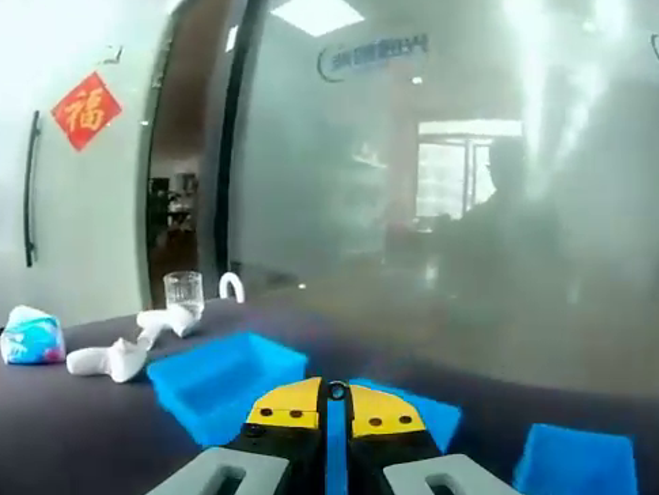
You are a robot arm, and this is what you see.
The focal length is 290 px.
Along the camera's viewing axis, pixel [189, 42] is 106.1 centimeters out.
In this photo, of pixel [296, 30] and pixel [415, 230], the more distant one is pixel [296, 30].
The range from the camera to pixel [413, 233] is 43.2 centimeters.
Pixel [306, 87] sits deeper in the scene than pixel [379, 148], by 8.6 centimeters.
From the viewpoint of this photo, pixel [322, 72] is 50.8 centimeters away.
